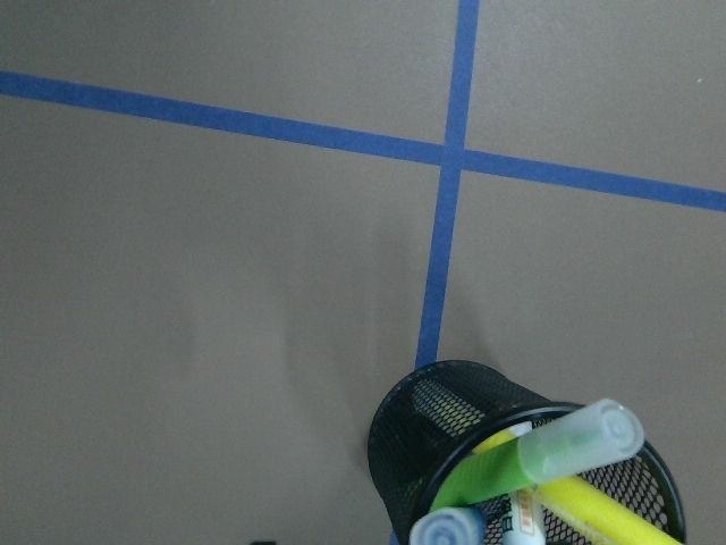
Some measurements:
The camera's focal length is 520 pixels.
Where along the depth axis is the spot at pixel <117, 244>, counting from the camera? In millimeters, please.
Around 232 mm.
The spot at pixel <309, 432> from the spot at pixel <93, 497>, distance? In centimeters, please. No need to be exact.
I get 10 cm.
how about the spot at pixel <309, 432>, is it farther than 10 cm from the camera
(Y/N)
Y
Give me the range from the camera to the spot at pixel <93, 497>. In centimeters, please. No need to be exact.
It's roughly 23 cm from the lens.
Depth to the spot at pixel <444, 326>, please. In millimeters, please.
About 252 mm from the camera.
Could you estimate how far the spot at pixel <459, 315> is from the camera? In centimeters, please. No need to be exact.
It's about 25 cm away.
